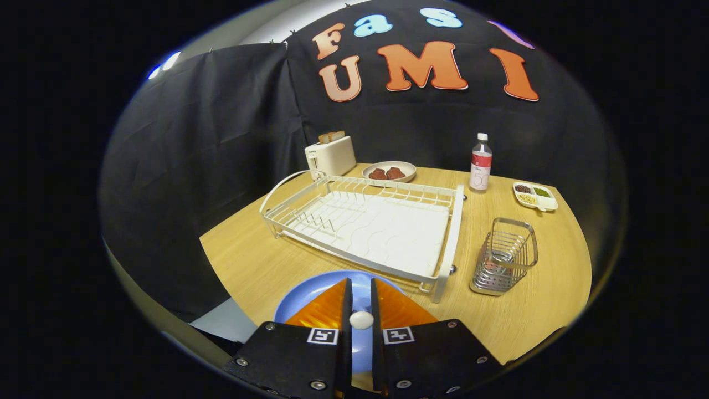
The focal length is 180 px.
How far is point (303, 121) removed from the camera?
0.958 meters

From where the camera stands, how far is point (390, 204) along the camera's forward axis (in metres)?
0.433

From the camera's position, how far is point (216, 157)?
2.218 ft

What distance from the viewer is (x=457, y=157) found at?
61.9 centimetres

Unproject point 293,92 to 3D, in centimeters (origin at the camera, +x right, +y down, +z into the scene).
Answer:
(-40.8, -79.0, 83.8)

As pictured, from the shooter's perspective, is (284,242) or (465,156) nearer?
(284,242)

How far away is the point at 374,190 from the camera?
53.8 centimetres

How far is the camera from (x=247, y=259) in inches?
13.53

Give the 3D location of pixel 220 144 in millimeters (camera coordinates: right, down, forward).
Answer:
(-712, -367, 670)

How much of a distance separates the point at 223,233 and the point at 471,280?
67.1 cm

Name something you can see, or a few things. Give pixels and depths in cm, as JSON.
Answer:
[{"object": "table", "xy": [267, 260], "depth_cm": 33.4}]

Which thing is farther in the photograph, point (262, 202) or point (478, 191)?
point (262, 202)

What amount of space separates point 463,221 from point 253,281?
45.8 cm

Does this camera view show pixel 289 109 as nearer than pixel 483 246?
No

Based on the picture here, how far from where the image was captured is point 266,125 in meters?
0.817

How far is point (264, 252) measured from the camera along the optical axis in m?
0.360

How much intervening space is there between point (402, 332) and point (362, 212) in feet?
1.194

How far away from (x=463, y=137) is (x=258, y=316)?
0.826 meters
